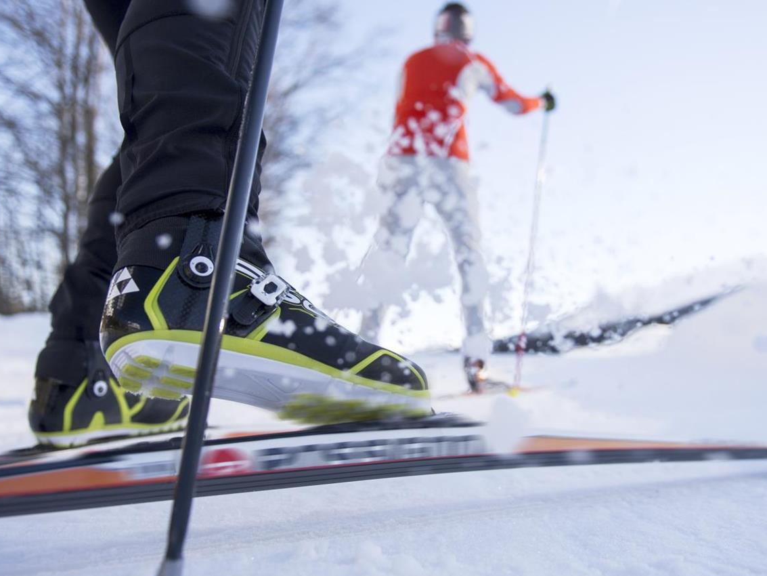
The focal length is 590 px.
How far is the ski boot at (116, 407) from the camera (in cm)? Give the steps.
Endpoints: (29, 423), (189, 400)
Physical size ≈ 29.1 cm
Apparent size = √((189 − 29)² + (423 − 400)²) = 162 px
Distance = focal length × physical size / apparent size = 590 × 29.1 / 162 = 106.0 cm
